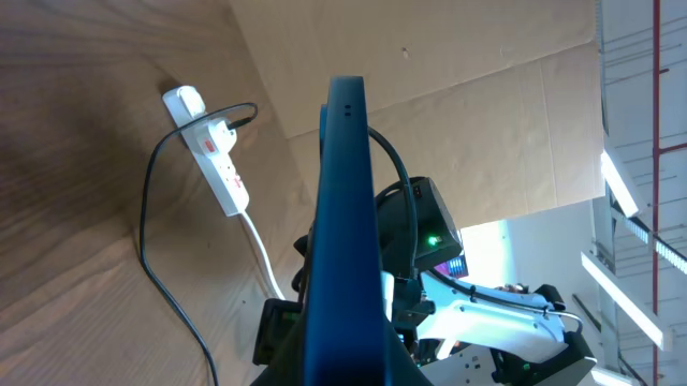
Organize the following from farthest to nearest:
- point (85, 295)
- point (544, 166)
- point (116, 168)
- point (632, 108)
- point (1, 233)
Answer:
point (632, 108), point (544, 166), point (116, 168), point (85, 295), point (1, 233)

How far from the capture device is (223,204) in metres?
0.547

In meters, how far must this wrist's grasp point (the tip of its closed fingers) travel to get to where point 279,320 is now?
0.129

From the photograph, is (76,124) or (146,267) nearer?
(76,124)

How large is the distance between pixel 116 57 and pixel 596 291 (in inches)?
191.29

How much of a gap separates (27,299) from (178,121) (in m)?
0.294

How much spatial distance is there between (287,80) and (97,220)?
25.15 inches

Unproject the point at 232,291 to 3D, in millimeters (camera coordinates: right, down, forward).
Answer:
(-170, 146, 519)

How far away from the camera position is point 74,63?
1.173 ft

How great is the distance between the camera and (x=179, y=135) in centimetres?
49.6

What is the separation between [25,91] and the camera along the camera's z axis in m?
0.301

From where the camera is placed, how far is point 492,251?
384.6 cm

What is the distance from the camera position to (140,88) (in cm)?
44.2

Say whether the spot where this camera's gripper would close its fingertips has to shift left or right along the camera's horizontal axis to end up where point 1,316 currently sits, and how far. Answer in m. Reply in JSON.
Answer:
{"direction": "left", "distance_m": 0.241}

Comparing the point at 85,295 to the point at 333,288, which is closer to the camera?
the point at 333,288

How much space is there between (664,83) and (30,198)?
3745mm

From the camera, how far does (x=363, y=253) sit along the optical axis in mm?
74

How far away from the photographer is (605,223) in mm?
3517

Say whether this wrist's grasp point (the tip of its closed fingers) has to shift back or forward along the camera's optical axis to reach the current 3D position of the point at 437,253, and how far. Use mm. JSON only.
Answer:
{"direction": "forward", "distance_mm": 173}

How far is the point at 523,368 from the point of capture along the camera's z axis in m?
0.403

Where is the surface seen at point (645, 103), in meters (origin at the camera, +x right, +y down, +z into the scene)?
(2.427, -0.729, 2.797)

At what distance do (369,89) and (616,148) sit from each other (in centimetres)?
311.1

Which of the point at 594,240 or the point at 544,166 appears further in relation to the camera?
the point at 594,240

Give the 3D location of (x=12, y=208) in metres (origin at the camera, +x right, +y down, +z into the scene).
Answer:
(-0.258, 0.012, 0.267)

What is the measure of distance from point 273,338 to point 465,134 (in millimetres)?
803

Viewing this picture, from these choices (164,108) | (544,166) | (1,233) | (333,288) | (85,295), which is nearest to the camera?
(333,288)

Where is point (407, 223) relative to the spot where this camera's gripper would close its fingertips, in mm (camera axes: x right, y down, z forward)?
(45, -12, 159)
